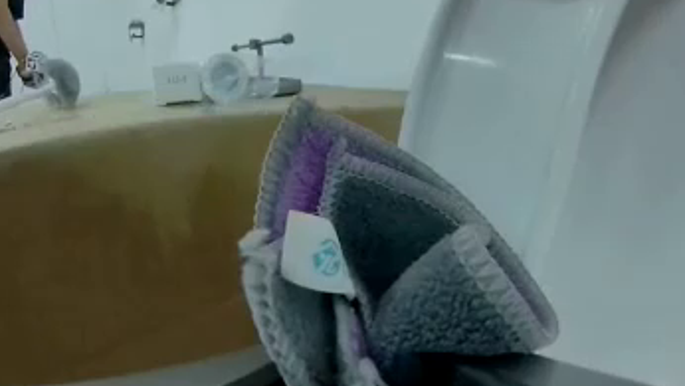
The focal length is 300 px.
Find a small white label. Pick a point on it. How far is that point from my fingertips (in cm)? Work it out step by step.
Where the fingertips would meet: pixel (361, 329), depth ≈ 10.7 cm
Small white label: pixel (311, 262), depth ≈ 7.9 cm
Ahead = object depth - fingertip depth = 7.9 - 10.7 = -2.8 cm
Right of the fingertips ≈ -1.1 cm
Down from the fingertips ≈ -3.3 cm
Distance = √(ahead² + right² + down²) = √((-2.8)² + (-1.1)² + (-3.3)²) = 4.5 cm
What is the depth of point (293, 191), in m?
0.084
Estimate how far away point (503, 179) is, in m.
0.091
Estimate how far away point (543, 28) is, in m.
0.077
